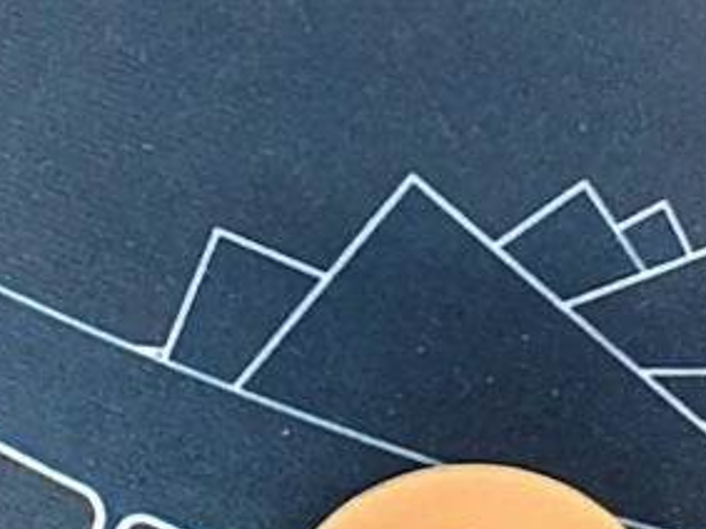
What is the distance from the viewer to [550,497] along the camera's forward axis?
9.3 centimetres

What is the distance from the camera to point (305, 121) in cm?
10.7

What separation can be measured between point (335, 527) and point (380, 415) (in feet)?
0.048

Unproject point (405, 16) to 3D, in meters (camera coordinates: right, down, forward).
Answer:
(0.007, -0.032, 0.107)

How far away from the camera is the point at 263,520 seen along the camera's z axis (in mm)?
102

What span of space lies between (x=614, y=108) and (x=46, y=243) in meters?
0.077

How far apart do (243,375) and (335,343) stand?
0.041ft

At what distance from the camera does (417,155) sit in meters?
0.105

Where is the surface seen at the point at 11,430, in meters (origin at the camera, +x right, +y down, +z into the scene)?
(-0.047, 0.023, 0.108)

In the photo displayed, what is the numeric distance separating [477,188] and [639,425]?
35 mm

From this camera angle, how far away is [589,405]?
0.098 meters

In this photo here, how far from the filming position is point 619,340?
0.324 ft

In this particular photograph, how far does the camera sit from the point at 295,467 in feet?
0.336

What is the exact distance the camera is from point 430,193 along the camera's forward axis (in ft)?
0.341

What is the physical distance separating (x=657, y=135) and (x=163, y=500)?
7.8 cm

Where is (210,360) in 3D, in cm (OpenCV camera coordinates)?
(-1.8, 1.2, 10.6)

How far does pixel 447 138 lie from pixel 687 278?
0.035 metres

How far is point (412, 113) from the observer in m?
0.105
